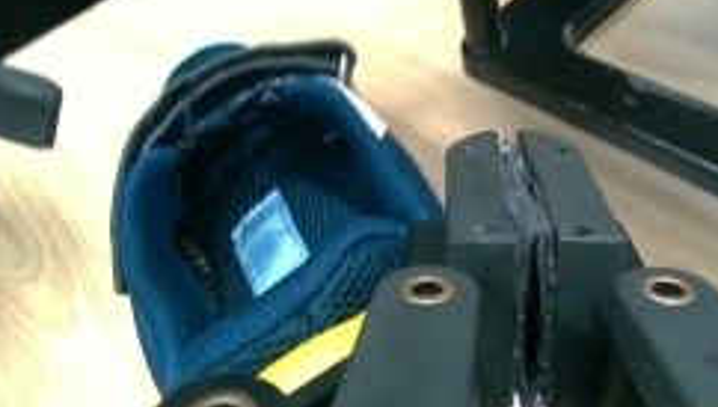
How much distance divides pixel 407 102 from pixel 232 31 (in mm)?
130

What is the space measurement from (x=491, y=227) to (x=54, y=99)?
0.634 ft

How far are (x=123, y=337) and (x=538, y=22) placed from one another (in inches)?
8.28

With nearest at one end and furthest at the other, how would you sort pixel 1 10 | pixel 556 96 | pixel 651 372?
pixel 651 372
pixel 556 96
pixel 1 10

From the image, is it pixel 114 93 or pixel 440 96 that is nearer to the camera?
pixel 440 96

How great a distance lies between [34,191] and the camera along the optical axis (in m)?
0.321

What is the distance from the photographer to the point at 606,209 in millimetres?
81

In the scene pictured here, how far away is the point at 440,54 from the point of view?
0.302m

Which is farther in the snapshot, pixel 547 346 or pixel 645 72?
pixel 645 72

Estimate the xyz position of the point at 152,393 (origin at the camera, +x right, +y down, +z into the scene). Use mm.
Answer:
(-67, 63, 232)

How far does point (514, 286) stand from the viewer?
0.257ft

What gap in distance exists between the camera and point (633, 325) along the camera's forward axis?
0.063 metres

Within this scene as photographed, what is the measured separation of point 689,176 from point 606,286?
0.167 meters

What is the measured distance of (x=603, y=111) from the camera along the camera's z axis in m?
0.236

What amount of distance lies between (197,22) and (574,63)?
0.226 meters

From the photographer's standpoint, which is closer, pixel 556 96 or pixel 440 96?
pixel 556 96

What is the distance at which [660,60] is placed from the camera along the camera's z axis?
259 mm

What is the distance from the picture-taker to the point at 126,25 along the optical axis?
0.401 m

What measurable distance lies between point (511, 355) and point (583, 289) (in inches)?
0.48

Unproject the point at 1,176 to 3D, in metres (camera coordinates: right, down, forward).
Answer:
(-0.169, -0.014, 0.335)

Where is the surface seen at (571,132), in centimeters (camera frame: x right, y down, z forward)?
(8.5, -2.8, 24.9)

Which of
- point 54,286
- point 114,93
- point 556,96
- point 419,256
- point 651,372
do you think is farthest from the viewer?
point 114,93

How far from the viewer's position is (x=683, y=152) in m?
0.214
